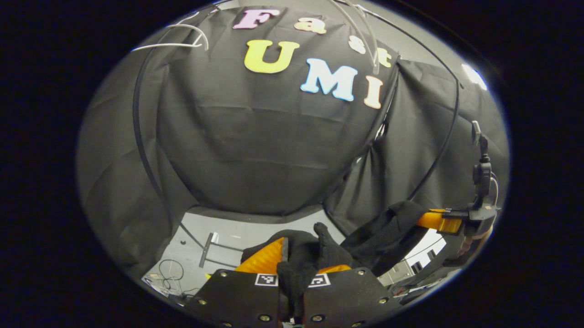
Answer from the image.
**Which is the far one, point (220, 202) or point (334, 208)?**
point (334, 208)

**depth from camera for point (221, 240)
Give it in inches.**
33.3

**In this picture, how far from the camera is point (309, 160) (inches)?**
41.2

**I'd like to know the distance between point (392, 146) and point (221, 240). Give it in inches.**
63.1

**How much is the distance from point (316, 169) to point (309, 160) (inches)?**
4.5

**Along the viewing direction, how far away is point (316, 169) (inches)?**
43.3

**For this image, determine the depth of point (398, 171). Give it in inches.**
37.6

